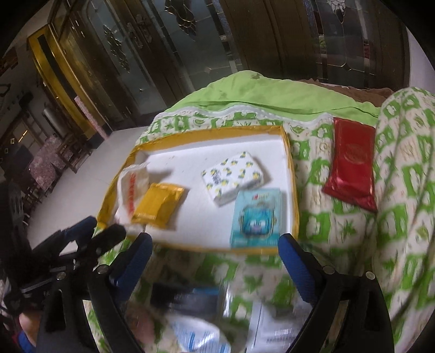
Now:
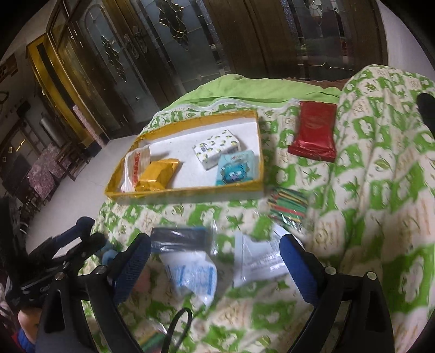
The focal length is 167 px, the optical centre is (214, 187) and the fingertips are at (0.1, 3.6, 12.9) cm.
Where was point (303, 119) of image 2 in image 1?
[341, 147]
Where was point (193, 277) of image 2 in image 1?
[203, 345]
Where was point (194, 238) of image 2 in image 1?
[204, 304]
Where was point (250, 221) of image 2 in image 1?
[271, 283]
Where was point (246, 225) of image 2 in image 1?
[266, 288]
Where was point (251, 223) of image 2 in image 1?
[271, 286]
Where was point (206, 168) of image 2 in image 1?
[219, 204]
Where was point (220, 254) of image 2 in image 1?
[233, 319]
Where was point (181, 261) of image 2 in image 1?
[189, 326]
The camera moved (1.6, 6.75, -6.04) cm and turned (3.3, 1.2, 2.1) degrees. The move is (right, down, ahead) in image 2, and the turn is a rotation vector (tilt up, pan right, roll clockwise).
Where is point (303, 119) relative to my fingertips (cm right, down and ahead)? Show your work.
Same point in image 1: (341, 147)
Lens distortion: too large to triangulate
Depth ≈ 25.2 cm
Right of the camera ≈ 16.0 cm
Down from the camera ≈ -12.2 cm
From the fingertips = (right, down, depth) - fingertips = (16.0, -12.2, 25.2) - (0.1, 3.6, 12.9) = (15.9, -15.8, 12.3) cm
Between the fingers? no
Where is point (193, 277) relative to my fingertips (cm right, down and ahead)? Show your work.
Same point in image 1: (203, 345)
Lens distortion: too large to triangulate
Depth ≈ 15.7 cm
Right of the camera ≈ -2.3 cm
Down from the camera ≈ 9.5 cm
From the fingertips = (right, down, depth) - fingertips = (-2.3, 9.5, 15.7) - (0.1, 3.6, 12.9) = (-2.4, 5.9, 2.8) cm
Between the fingers? no
